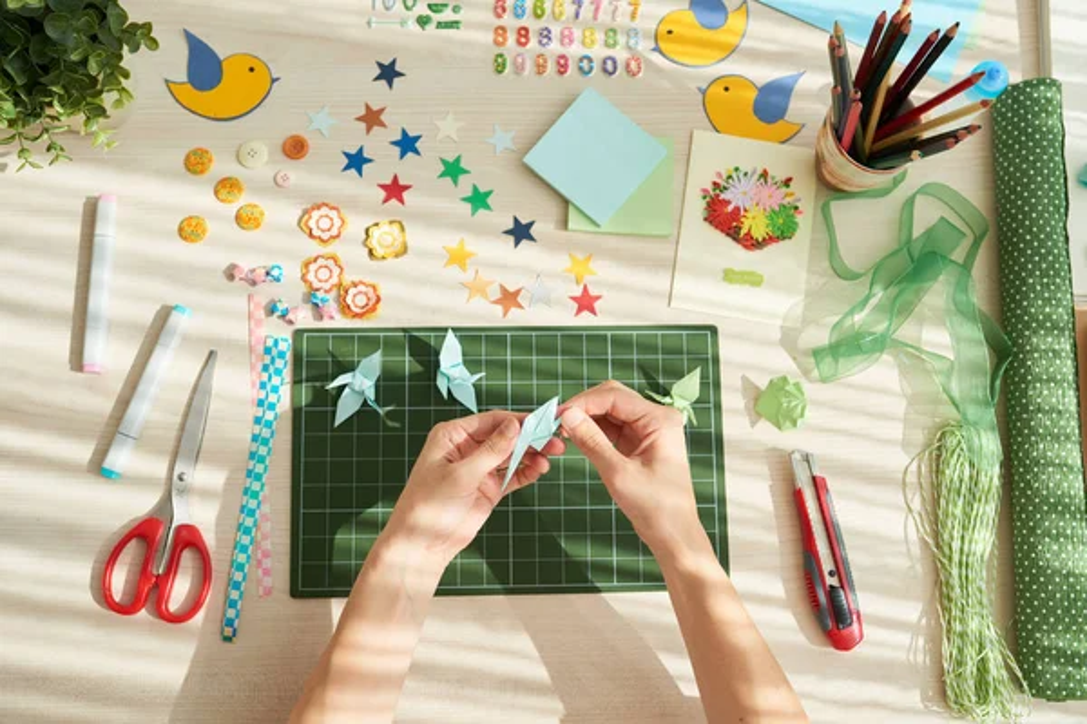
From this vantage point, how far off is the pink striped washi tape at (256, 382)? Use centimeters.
81.6 centimeters
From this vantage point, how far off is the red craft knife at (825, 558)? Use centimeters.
80.4 centimeters
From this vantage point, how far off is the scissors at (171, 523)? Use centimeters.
79.7 centimeters
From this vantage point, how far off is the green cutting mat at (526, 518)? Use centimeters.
81.2 centimeters
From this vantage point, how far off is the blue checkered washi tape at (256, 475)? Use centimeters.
80.5 centimeters
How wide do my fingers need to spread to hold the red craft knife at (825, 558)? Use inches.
1.1 inches
